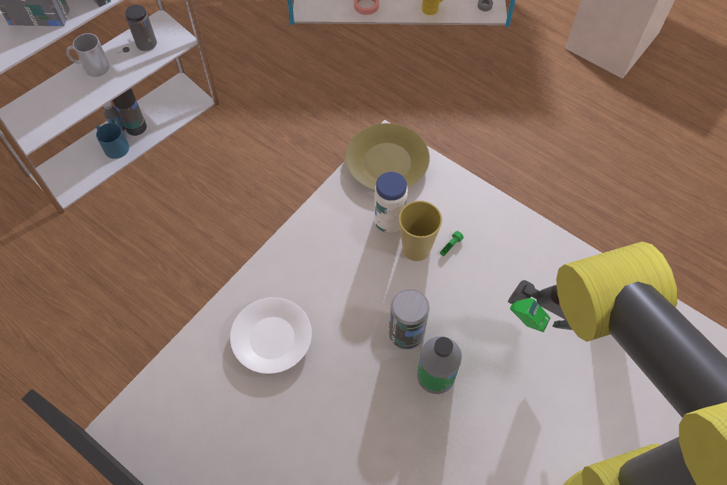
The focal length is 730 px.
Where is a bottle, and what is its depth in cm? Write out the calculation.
Position in the image: (438, 364)
Edge pixels: (419, 360), (458, 370)
Apparent span = sqrt((458 - 419)**2 + (370 - 360)**2) = 40 px
Real span ~ 6.4 cm
Depth = focal length * real span / apparent span = 730 * 6.4 / 40 = 116.8 cm
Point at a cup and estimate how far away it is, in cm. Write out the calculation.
Position in the image: (419, 225)
Edge pixels: (420, 201), (420, 260)
Apparent span = 260 - 201 = 59 px
Real span ~ 11.6 cm
Depth = focal length * real span / apparent span = 730 * 11.6 / 59 = 143.5 cm
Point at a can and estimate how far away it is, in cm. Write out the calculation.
Position in the image: (408, 318)
Edge pixels: (390, 317), (426, 320)
Apparent span = sqrt((426 - 390)**2 + (320 - 317)**2) = 36 px
Real span ~ 6.1 cm
Depth = focal length * real span / apparent span = 730 * 6.1 / 36 = 123.7 cm
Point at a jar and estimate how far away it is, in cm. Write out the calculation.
Position in the image: (389, 201)
Edge pixels: (374, 202), (406, 202)
Apparent span = 406 - 374 = 32 px
Real span ~ 5.9 cm
Depth = focal length * real span / apparent span = 730 * 5.9 / 32 = 134.6 cm
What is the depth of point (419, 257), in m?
1.40
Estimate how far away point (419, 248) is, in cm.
135.7
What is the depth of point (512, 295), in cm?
116.7
